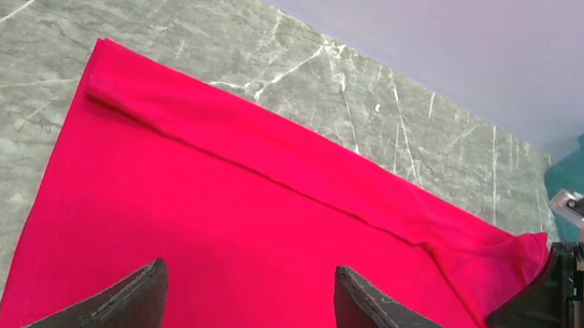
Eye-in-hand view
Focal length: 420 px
Please report the left/right offset of the hemmed red cloth @ (168, 167) from the gripper. Give it in millimeters. Reply in plain English. Answer: Close to 85 mm left.
Estimate how much forward motion is left before the fingertips draw level with the hemmed red cloth @ (168, 167). Give it in millimeters. Reply in plain English. Answer: Close to 197 mm.
